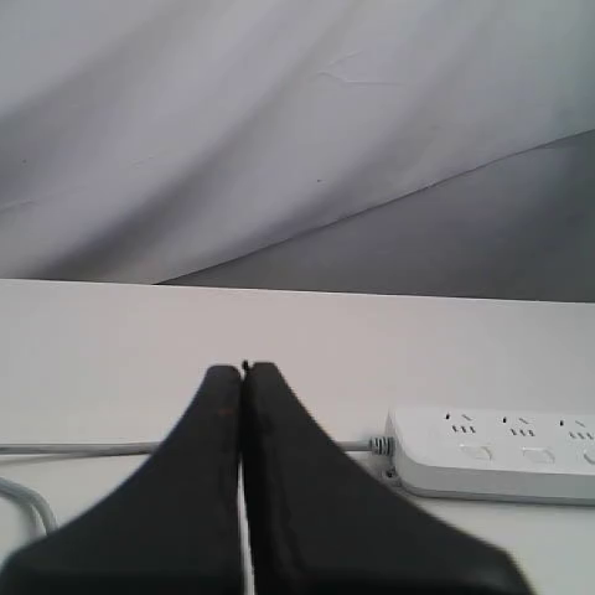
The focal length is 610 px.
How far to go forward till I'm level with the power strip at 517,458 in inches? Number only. 9.4
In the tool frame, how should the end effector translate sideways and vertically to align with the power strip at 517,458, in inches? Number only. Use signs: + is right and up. 7.3, -7.5
